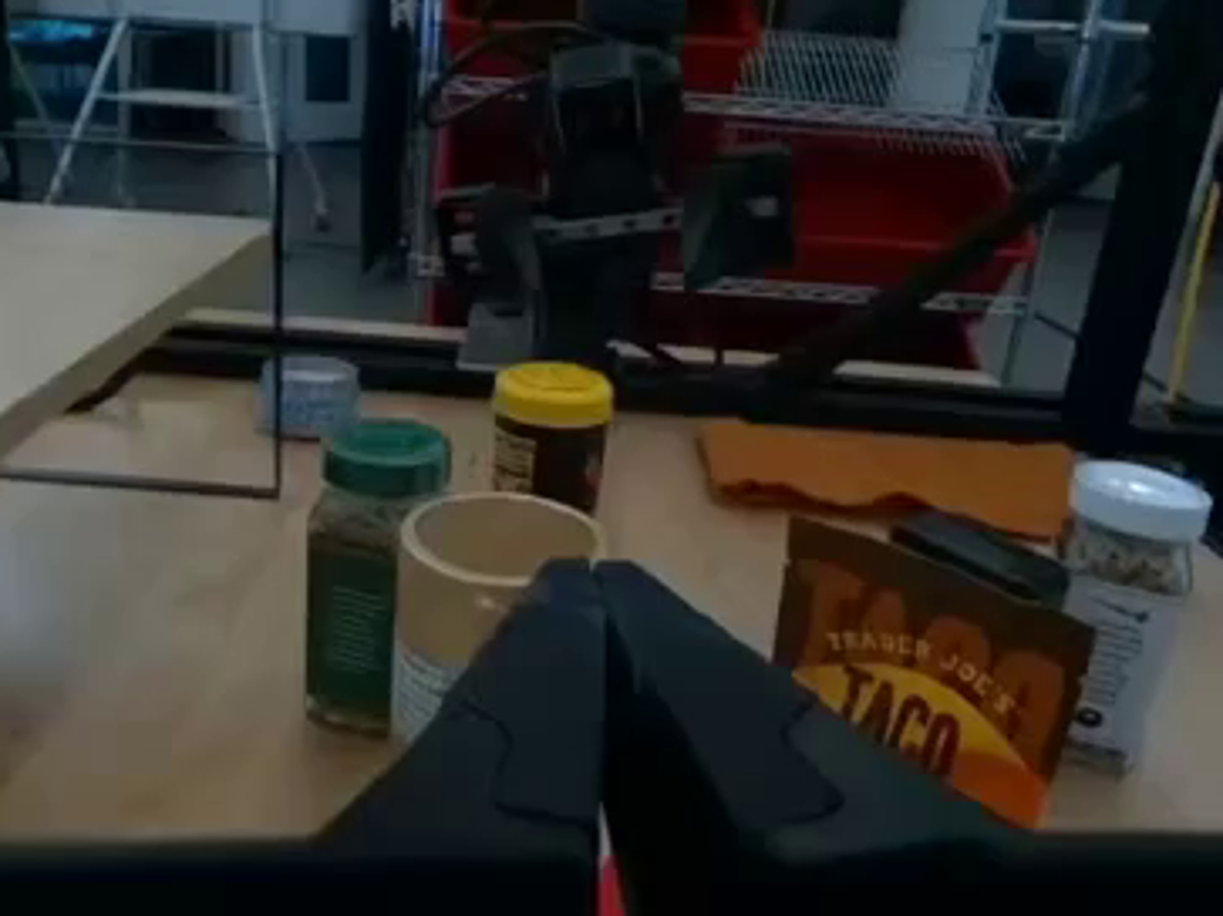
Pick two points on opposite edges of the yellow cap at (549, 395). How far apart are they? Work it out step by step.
Real span ≈ 4.1 cm
Edges: (496, 395), (611, 395)
Span in the image = 611 - 496 = 115 px
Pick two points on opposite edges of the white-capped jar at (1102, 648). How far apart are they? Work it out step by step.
Real span ≈ 11.3 cm
Edges: (1076, 756), (1148, 469)
Span in the image = sqrt((1148 - 1076)^2 + (756 - 469)^2) = 296 px
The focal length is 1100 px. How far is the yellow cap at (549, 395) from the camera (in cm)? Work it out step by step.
Depth = focal length * real span / span in the image = 1100 * 4.1 / 115 = 39.2 cm
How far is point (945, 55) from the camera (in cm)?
233.8
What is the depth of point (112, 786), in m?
0.368
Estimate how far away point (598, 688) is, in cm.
7.7
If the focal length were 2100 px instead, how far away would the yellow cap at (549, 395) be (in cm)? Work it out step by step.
Depth = focal length * real span / span in the image = 2100 * 4.1 / 115 = 74.9 cm
